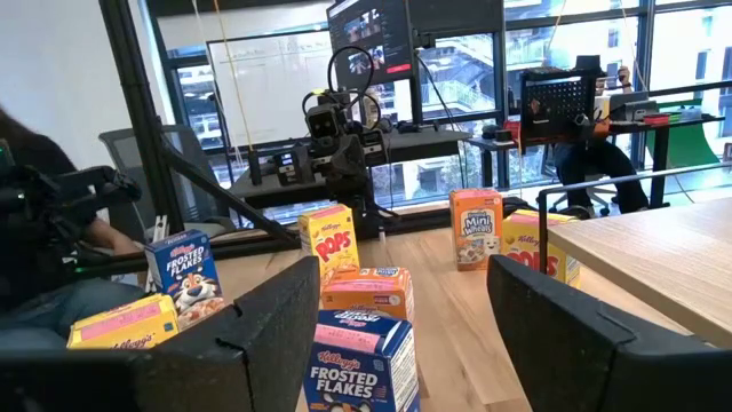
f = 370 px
Give me the depth of the spot at pixel column 549, row 103. Give it in metres.
~2.23m

What's the as-the-crow-flies distance from the spot at pixel column 452, row 24 to the spot at pixel column 456, row 72? Give it in metres.
~0.41m

Estimate how far from the lens the spot at pixel column 452, row 24 is. Give it in metres.
~3.29m

Determine the distance from the spot at pixel column 535, row 53 to the spot at pixel column 383, row 62. Give it in metres.
~2.72m

From where this photo was taken, how far away is the spot at pixel column 456, row 72? Give it in metres.
~3.45m

If I'm looking through this camera, how far away is the spot at pixel column 535, row 53? Give it in metres.
~3.43m

The spot at pixel column 383, row 62 further away than the spot at pixel column 318, row 18?
no

